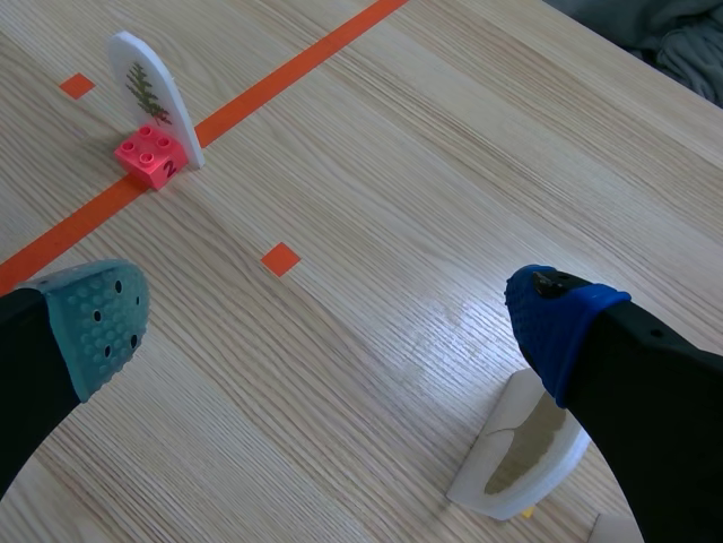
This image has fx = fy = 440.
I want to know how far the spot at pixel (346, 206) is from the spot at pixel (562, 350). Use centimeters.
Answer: 24.9 cm
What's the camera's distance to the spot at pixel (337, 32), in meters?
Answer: 0.398 m
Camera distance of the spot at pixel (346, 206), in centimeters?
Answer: 32.6 cm
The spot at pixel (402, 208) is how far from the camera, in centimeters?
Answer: 33.0 cm
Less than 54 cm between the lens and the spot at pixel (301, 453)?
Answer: yes
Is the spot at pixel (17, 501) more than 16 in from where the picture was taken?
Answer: no
